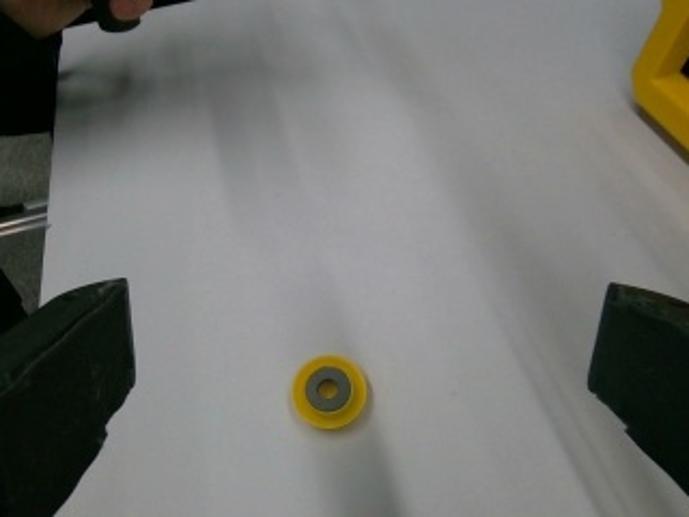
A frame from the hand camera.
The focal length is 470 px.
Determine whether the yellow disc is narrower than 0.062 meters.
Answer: Yes.
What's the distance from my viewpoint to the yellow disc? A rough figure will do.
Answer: 0.18 meters.
